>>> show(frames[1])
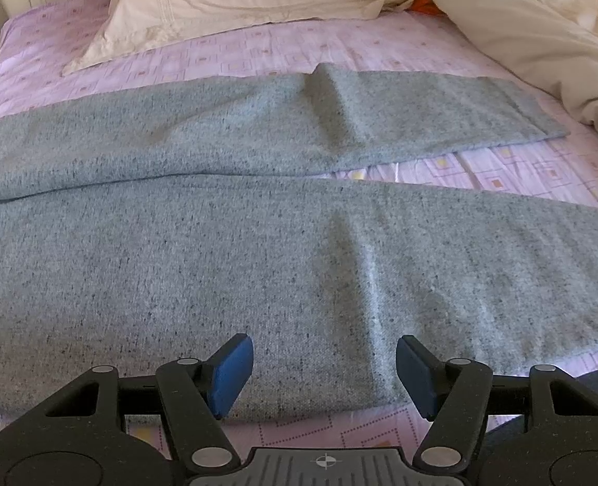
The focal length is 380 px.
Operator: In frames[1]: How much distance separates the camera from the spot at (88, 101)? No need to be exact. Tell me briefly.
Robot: It's roughly 37cm from the lens.
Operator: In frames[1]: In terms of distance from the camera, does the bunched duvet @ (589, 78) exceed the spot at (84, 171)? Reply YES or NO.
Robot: YES
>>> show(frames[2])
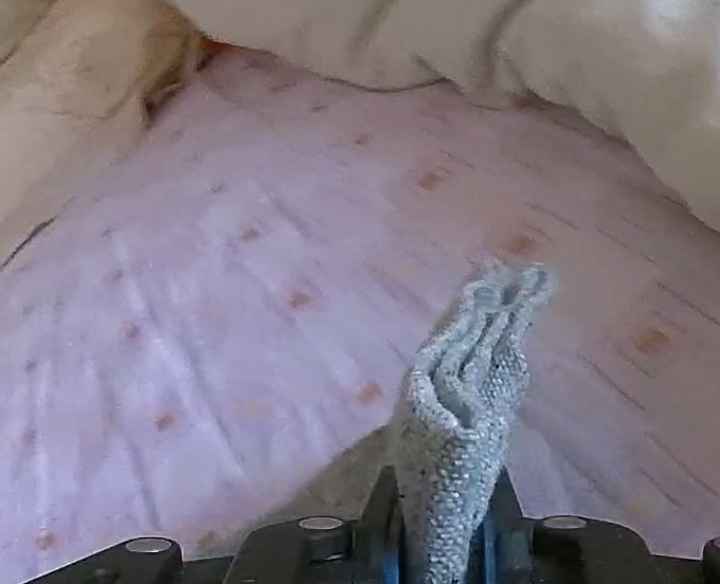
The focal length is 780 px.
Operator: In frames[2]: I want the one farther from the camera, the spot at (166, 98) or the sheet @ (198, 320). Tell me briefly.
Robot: My answer is the spot at (166, 98).
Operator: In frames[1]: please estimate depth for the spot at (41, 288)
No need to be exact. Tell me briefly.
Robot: That's 23cm.
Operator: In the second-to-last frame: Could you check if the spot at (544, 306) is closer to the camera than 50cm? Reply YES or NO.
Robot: YES
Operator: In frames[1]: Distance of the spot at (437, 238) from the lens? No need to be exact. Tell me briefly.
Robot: Depth: 27cm.
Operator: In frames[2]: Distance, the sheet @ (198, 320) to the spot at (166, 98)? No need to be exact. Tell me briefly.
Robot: About 39cm.
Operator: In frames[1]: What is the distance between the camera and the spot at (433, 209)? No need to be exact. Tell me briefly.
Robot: I'd say 28cm.
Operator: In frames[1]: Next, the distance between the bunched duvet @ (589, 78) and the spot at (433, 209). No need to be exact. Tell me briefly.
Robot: Straight line: 37cm.
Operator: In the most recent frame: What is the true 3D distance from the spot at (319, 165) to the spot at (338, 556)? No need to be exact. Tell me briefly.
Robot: Estimated: 40cm.
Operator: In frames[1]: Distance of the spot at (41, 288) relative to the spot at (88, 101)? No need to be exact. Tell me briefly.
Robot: Somewhere around 24cm.
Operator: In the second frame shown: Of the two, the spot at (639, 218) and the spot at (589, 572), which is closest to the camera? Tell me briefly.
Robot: The spot at (589, 572).
